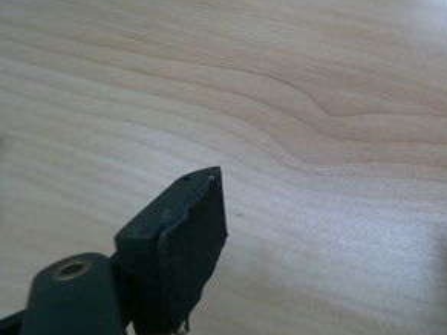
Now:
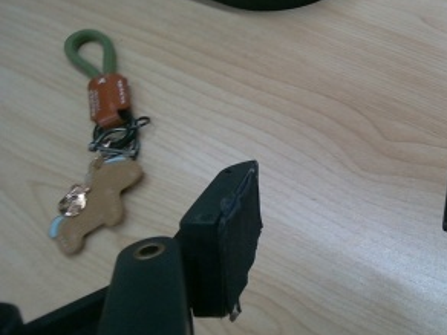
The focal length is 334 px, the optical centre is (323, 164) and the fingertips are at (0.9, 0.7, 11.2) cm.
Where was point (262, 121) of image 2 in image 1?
[160, 118]
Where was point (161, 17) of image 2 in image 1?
[17, 2]
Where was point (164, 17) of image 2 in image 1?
[21, 1]
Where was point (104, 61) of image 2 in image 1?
out of view
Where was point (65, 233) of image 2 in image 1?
out of view
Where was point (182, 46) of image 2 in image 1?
[47, 35]
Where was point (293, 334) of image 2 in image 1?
out of view
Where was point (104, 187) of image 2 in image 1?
out of view
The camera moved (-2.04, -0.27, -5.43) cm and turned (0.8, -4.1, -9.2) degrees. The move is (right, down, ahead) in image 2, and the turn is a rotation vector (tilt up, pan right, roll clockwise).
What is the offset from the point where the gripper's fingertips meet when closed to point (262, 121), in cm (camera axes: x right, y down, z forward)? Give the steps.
In image 1: (160, 118)
Lens distortion: small
With the camera's turn undone = (160, 118) rotated by (-0.8, 4.1, 9.2) degrees = (198, 101)
Disparity in x = 198 - 262 = -64 px
Pixels from centre = 198 - 323 = -125 px
Depth = (focal length × move right - pixels from centre × move ahead) / disparity = (334 × (-2.04) - (-125) × (-5.43)) / (-64) = (-681.36 - 678.75) / (-64) = -1360.11 / (-64) = 21.3 cm
Right of the camera = (x - centre x) × depth / focal length = (262 - 323) × 21.3 / 334 = -3.9 cm
Down from the camera = (y - centre y) × depth / focal length = (121 - 164) × 21.3 / 334 = -2.7 cm
From the fingertips = (right, down, depth) - fingertips = (-3.9, -2.7, 21.3) - (0.9, 0.7, 11.2) = (-4.8, -3.4, 10.1) cm
Is that point where the fingertips would close? no
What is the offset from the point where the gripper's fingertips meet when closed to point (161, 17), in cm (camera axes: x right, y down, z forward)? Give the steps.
In image 1: (17, 2)
Lens distortion: small
With the camera's turn undone = (17, 2) rotated by (-0.8, 4.1, 9.2) degrees = (87, -25)
Disparity in x = 87 - 161 = -74 px
Pixels from centre = 87 - 323 = -236 px
Depth = (focal length × move right - pixels from centre × move ahead) / disparity = (334 × (-2.04) - (-236) × (-5.43)) / (-74) = (-681.36 - 1281.48) / (-74) = -1962.84 / (-74) = 26.5 cm
Right of the camera ≈ -13.0 cm
Down from the camera ≈ -11.8 cm
From the fingertips = (right, down, depth) - fingertips = (-13.0, -11.8, 26.5) - (0.9, 0.7, 11.2) = (-13.9, -12.5, 15.3) cm
Is that point where the fingertips would close? no
